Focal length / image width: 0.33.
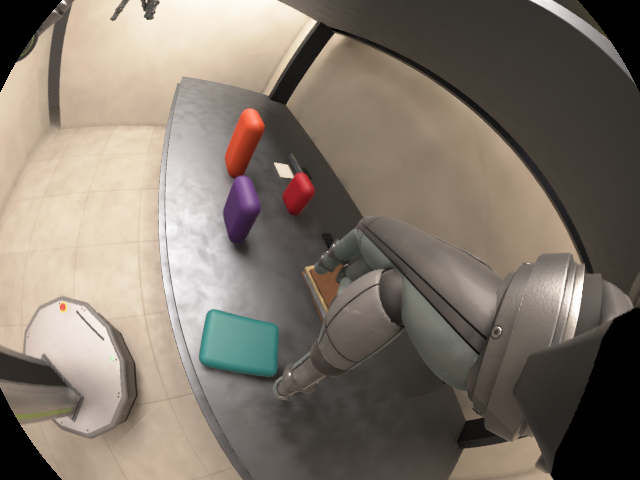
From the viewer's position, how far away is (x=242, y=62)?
4.601ft

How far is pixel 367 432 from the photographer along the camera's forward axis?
37.9 cm

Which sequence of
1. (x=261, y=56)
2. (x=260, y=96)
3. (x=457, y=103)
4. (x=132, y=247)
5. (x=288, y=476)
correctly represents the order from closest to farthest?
(x=288, y=476)
(x=457, y=103)
(x=132, y=247)
(x=260, y=96)
(x=261, y=56)

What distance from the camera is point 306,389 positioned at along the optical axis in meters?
0.120

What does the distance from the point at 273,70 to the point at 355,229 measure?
7.503 feet

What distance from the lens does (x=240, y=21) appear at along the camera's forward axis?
1.017 meters

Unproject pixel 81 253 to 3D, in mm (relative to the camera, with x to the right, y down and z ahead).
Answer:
(-1377, 78, 659)

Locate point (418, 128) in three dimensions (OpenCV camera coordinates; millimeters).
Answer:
(441, -499, 789)

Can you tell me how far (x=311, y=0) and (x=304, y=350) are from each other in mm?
1288

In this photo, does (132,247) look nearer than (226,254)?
No

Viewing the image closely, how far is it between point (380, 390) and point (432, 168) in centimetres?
84.1

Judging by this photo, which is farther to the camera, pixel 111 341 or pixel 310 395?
pixel 111 341

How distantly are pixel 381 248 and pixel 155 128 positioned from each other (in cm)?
243.3

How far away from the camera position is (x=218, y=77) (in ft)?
4.684

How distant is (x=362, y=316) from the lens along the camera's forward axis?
0.277ft

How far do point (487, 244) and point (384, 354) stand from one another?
0.554 metres

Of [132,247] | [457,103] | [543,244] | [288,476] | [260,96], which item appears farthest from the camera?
[260,96]

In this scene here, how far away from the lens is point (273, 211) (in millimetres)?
661

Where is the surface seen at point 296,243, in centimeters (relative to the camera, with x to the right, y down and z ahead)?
(-7.1, 1.1, 63.8)

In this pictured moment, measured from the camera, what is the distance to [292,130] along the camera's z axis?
1.127 m

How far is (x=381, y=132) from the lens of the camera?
3.059ft

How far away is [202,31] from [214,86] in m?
0.819

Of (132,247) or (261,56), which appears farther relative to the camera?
(261,56)
